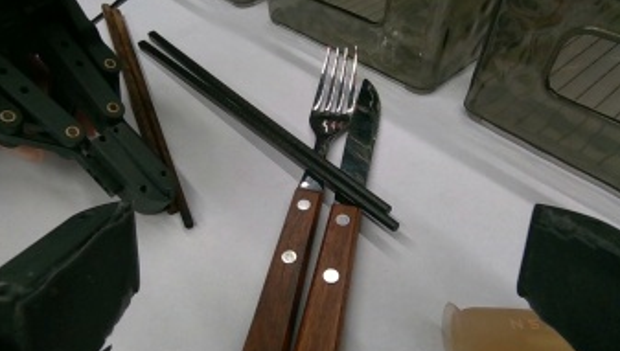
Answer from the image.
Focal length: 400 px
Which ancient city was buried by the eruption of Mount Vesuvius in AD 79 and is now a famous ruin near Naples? Pompeii
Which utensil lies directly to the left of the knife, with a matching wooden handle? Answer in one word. Fork
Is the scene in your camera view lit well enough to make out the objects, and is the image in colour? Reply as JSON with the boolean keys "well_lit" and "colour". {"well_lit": true, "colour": true}
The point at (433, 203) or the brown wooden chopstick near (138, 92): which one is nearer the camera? The point at (433, 203)
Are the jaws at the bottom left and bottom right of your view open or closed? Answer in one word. Open
